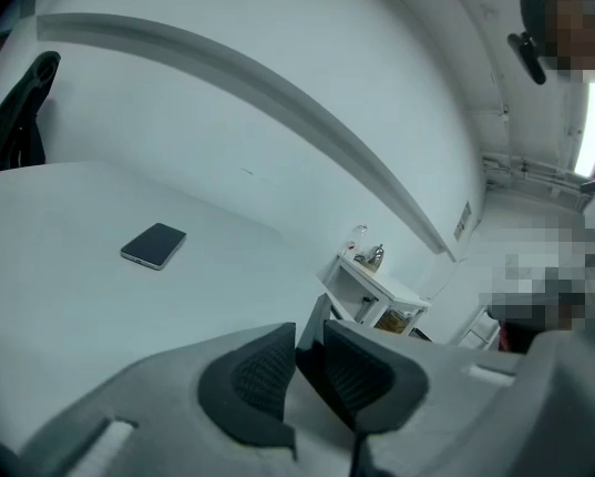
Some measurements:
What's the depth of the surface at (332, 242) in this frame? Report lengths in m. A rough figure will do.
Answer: roughly 1.25 m
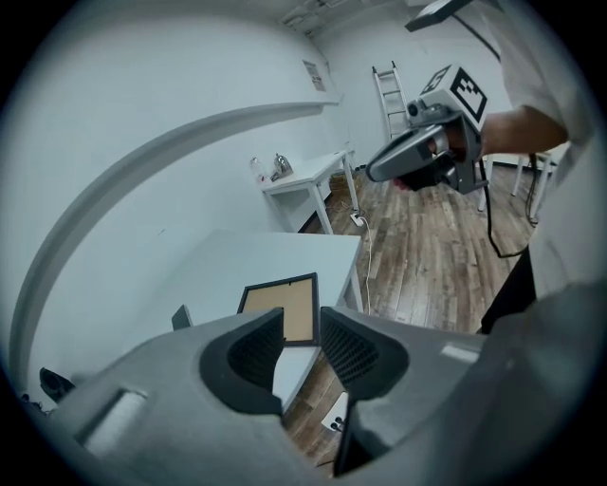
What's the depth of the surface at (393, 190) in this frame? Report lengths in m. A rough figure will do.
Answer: roughly 1.80 m
